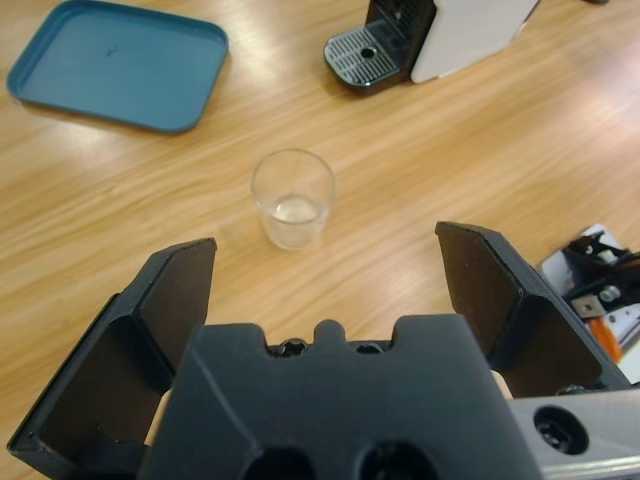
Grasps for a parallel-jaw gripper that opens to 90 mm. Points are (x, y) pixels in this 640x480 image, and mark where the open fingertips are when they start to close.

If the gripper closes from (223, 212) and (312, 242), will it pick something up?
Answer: No

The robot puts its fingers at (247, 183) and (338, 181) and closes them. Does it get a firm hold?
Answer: Yes

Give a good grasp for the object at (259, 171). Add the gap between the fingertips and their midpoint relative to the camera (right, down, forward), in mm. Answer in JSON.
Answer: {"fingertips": [[245, 196], [342, 196]], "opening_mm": 90, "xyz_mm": [-30, -60, 280]}

